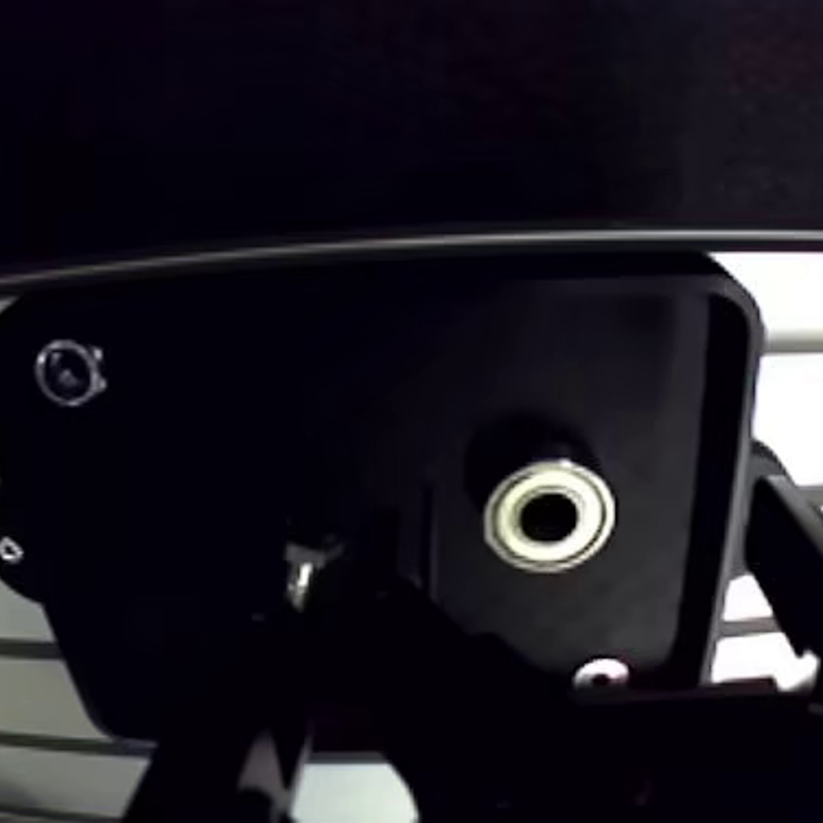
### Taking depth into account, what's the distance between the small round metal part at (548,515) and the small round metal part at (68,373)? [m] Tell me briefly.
Around 0.131 meters.

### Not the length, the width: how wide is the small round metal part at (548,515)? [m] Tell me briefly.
0.034 meters, roughly.

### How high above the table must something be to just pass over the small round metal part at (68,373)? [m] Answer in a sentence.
Its top is 0.017 meters up.

